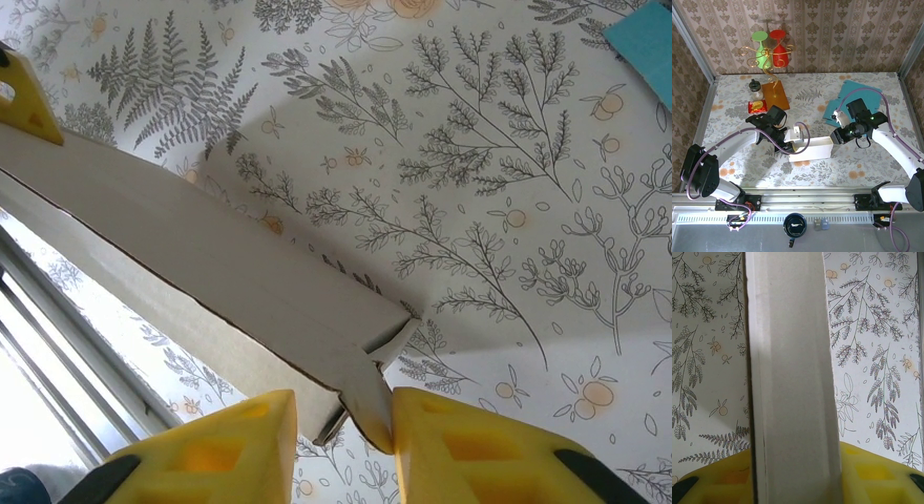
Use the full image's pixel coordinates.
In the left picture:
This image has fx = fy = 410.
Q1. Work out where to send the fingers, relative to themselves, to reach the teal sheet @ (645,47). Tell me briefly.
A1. Approximately 138 mm right, 78 mm up and 135 mm forward.

